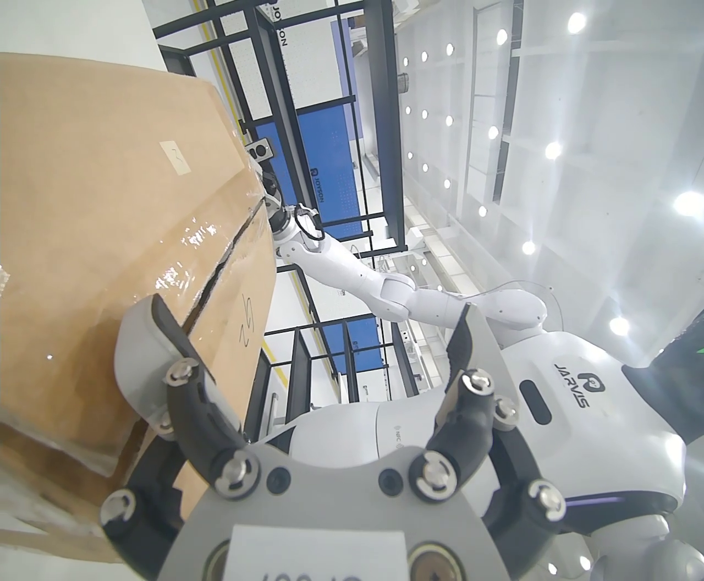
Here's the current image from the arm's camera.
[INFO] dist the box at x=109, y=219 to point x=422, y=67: 681.5 cm.
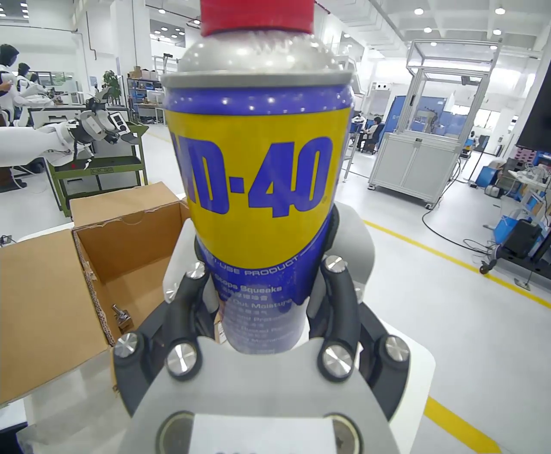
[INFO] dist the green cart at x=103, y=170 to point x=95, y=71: 555.0 cm.
